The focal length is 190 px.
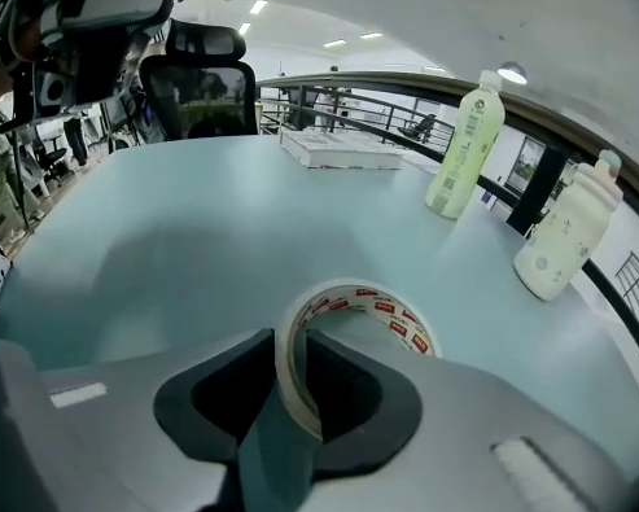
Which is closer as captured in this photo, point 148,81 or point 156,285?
point 156,285

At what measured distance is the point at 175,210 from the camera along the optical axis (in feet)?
0.64

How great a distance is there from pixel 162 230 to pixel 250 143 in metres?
0.35

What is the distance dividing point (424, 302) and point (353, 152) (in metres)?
0.31

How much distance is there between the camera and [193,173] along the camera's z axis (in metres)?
0.27

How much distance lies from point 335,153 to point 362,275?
26.7cm

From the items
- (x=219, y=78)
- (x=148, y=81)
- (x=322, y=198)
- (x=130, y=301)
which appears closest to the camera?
(x=130, y=301)

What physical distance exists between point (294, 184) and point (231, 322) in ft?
0.73

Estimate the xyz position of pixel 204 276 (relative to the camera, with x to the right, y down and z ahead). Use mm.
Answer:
(-93, 19, 144)

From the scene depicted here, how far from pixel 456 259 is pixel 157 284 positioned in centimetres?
30.7

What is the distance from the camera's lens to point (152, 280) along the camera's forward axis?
0.418 ft

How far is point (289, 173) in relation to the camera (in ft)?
1.02

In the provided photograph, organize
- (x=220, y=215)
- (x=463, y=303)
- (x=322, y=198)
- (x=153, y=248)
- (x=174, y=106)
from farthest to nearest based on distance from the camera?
(x=174, y=106), (x=322, y=198), (x=220, y=215), (x=463, y=303), (x=153, y=248)

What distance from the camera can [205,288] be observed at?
0.14 metres

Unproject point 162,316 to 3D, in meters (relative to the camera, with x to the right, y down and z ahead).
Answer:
(-0.108, 0.047, 0.112)

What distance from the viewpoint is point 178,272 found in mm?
139

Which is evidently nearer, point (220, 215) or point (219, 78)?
point (220, 215)

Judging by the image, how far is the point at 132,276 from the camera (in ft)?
0.41

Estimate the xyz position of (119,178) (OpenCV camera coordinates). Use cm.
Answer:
(-35.3, -13.0, 22.7)

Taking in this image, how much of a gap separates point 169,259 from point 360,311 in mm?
166

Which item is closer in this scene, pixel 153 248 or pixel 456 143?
pixel 153 248

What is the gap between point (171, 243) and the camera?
159 mm

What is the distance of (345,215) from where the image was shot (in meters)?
0.24
